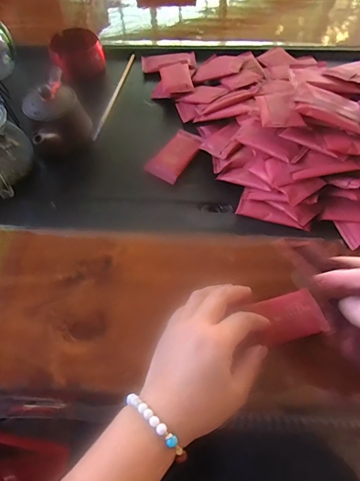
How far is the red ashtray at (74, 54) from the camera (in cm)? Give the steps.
Edges: (49, 54), (105, 55)
Physical size ~ 9.4 cm
Apparent size = sqrt((105 - 49)**2 + (55 - 54)**2) = 56 px
Focal length ~ 360 px
Distance from the camera = focal length * physical size / apparent size = 360 * 9.4 / 56 = 60.4 cm
